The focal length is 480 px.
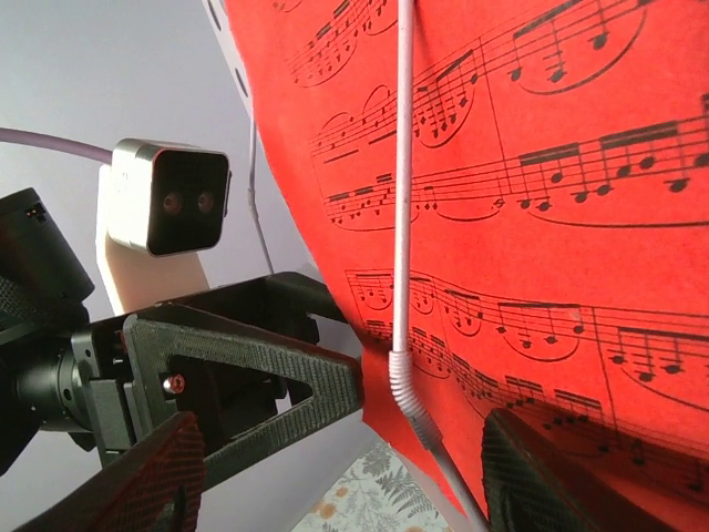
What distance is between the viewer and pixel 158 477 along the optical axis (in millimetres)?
71

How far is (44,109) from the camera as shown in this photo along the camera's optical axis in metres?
0.614

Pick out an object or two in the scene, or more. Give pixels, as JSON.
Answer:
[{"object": "thin white retaining wire", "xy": [403, 222]}]

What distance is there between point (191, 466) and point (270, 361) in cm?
5.9

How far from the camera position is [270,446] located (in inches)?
5.82

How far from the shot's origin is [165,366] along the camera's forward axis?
0.152 meters

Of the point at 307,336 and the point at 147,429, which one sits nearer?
the point at 147,429

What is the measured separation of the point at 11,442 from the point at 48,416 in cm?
2.2

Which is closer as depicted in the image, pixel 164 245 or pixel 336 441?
pixel 164 245

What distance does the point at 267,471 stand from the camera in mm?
822

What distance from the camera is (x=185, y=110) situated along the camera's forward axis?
2.343 feet

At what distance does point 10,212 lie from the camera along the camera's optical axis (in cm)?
20.2

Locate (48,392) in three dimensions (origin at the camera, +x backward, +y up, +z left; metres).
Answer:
(-0.221, -0.061, 0.148)

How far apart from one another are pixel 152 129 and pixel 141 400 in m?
0.629

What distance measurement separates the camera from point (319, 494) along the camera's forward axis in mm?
838

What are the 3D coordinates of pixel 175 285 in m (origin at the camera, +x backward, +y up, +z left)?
(-0.204, -0.008, 0.078)

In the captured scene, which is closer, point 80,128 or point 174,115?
point 80,128

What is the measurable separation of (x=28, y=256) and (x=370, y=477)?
733mm
